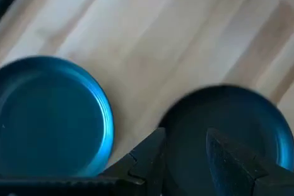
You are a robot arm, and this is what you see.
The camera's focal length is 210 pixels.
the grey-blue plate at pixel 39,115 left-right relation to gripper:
left
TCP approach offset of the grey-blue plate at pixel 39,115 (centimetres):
17.3
